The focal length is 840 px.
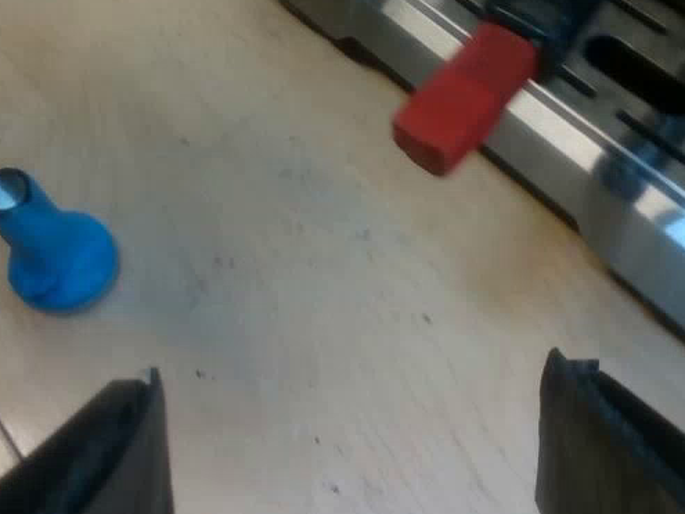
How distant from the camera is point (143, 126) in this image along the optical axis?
0.448 metres

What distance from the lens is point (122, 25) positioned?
1.587 ft

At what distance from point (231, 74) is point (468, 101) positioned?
0.769 feet

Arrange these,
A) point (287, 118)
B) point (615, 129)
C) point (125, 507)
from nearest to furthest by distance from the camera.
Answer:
point (125, 507), point (615, 129), point (287, 118)

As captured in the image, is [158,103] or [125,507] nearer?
[125,507]

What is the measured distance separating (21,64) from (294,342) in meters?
0.236

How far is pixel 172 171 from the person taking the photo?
432mm

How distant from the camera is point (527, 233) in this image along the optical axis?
1.297ft

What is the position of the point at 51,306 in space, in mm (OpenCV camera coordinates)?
(-133, 23, 388)

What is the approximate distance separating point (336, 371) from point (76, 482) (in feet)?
0.950

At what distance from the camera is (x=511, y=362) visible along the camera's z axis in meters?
0.367

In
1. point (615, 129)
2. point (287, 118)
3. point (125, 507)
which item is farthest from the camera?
point (287, 118)

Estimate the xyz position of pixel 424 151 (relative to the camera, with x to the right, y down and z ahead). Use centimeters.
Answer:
(2.4, -3.1, 25.0)

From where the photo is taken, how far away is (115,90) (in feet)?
1.513

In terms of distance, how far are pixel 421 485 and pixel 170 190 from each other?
192mm

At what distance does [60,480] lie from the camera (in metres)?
0.085

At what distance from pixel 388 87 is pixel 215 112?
9.2 centimetres

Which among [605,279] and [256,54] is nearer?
[605,279]

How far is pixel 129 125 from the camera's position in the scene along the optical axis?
449 millimetres

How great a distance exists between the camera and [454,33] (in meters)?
0.384

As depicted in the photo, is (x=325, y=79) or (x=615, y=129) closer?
(x=615, y=129)

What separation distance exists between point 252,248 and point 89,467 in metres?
0.320

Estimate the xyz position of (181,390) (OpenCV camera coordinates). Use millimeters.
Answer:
(-71, 59, 375)
